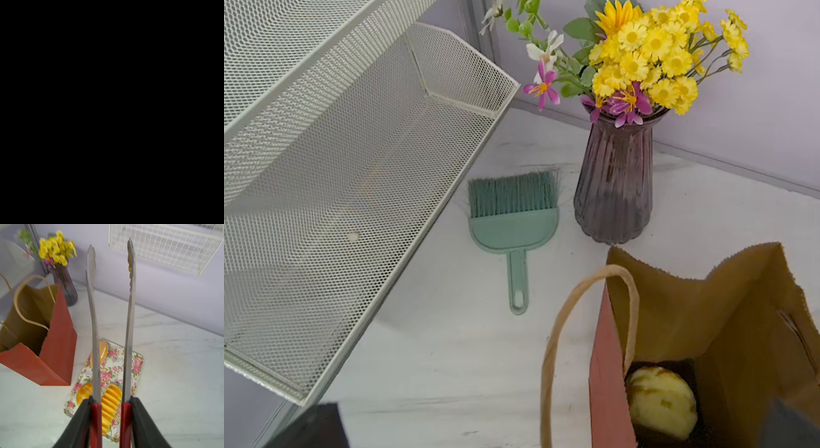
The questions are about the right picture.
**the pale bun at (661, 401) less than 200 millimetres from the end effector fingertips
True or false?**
False

